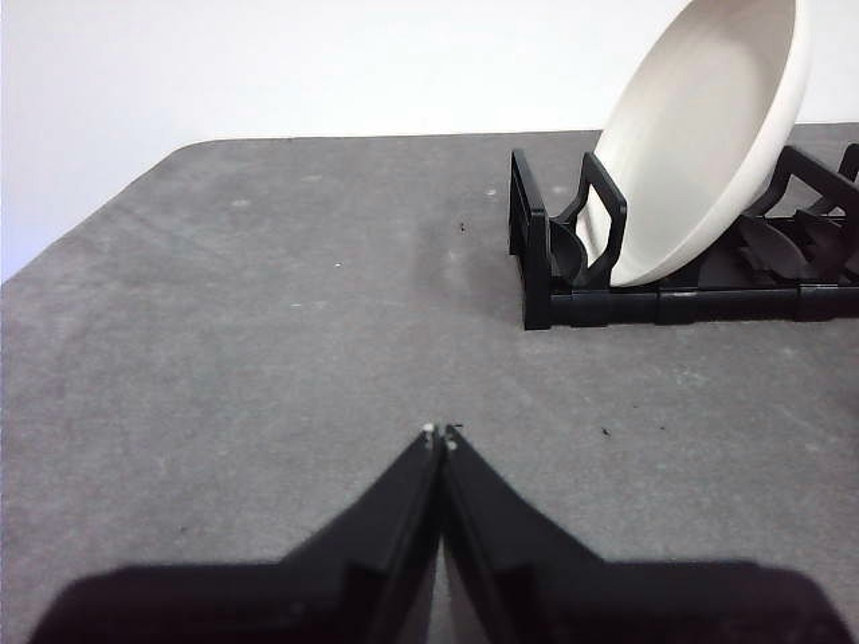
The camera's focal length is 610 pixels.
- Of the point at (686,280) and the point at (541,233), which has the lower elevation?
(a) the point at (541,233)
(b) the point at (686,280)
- (b) the point at (686,280)
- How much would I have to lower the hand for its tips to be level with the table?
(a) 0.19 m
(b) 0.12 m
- (b) 0.12 m
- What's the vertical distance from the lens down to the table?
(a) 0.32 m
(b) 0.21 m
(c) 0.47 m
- (b) 0.21 m
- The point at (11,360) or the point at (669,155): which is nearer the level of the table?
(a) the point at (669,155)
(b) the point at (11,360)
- (b) the point at (11,360)
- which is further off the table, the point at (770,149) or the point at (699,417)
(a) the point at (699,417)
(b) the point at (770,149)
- (b) the point at (770,149)
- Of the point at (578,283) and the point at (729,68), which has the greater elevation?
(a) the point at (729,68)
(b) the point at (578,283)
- (a) the point at (729,68)
